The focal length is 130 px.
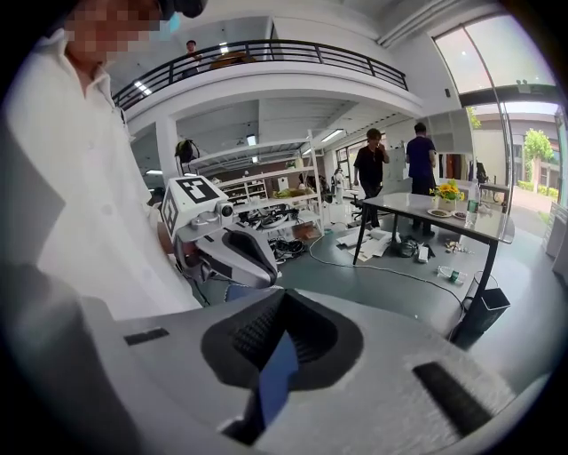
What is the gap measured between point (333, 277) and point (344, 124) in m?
4.722

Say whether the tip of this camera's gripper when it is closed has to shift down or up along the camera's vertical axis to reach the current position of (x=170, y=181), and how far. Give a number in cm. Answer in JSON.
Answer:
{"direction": "up", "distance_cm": 10.7}

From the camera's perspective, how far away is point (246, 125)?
2928 millimetres

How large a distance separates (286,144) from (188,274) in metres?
2.420

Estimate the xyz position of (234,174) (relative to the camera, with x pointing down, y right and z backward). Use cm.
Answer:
(-214.1, -224.6, -561.0)

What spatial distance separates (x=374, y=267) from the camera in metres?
1.292

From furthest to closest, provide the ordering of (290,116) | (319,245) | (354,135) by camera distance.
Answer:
1. (354,135)
2. (290,116)
3. (319,245)

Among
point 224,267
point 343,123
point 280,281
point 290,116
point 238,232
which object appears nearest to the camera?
point 224,267

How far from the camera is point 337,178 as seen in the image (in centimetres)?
539.7

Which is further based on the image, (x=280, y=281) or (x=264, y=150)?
(x=264, y=150)

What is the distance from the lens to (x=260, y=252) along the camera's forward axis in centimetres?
17.8

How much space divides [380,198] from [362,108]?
3.324 m

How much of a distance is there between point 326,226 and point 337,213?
1.308 meters

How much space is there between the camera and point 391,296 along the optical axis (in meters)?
0.909

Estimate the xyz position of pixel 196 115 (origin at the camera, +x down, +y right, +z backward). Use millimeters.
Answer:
(-2103, -1745, -1941)

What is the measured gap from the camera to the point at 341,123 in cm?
358.5

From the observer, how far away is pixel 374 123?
349.5 centimetres

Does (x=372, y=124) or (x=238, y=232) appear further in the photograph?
(x=372, y=124)

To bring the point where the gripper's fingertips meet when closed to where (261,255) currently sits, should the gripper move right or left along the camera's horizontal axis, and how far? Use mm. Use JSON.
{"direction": "left", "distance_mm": 25}

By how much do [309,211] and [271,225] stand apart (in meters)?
0.896

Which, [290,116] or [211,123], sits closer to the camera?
[211,123]

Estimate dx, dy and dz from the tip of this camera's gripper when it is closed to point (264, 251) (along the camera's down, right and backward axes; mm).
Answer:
(-13, -21, -72)

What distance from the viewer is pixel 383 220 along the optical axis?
272.6cm

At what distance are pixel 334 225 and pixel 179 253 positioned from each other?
3119 mm

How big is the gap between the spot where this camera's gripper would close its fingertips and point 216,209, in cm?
14.3

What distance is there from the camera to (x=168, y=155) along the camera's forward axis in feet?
4.744

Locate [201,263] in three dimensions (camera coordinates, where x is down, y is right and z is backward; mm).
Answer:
(61, -123, -176)
